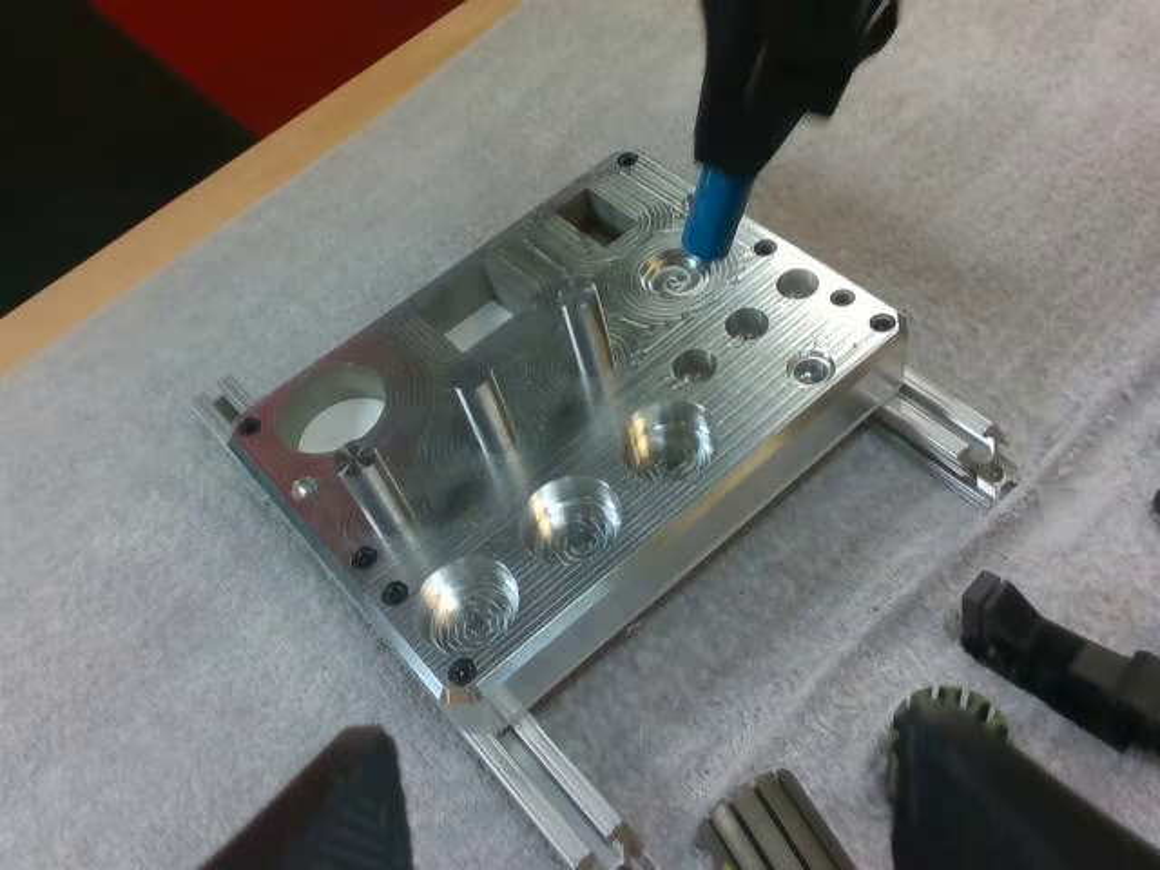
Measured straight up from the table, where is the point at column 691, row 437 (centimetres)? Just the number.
5.3
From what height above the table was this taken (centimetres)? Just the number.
40.0
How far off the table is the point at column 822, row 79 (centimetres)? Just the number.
22.7
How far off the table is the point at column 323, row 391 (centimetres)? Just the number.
5.0
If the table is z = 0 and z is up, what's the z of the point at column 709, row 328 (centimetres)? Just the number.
5.4
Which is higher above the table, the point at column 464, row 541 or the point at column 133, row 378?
point at column 464, row 541
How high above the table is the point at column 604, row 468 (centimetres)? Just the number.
5.3
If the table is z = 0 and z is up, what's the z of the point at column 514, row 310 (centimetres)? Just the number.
5.1
